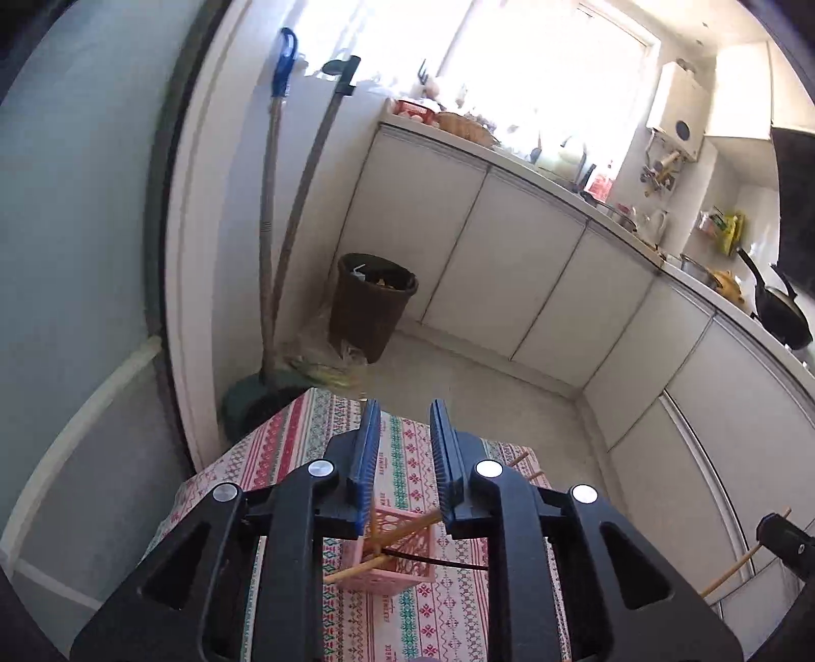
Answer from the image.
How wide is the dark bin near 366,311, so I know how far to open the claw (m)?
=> 0.21 m
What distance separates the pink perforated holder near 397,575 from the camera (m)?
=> 0.22 m
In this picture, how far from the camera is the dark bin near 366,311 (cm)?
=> 92 cm
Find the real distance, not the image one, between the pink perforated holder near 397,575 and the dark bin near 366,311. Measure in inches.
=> 30 in
